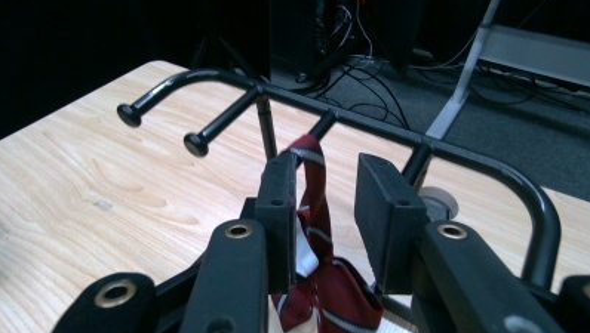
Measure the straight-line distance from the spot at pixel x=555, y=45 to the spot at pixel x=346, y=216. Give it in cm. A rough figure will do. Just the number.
133
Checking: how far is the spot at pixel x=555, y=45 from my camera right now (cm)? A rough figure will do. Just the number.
117
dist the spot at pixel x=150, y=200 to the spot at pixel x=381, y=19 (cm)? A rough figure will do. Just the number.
158
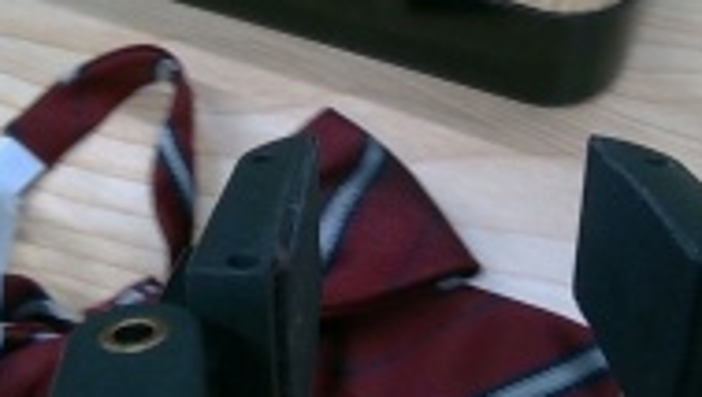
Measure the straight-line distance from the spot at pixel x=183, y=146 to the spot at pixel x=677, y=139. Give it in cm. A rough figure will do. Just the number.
11
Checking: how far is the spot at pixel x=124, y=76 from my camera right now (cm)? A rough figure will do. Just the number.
20
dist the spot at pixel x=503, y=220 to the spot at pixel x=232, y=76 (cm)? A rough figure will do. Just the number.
8
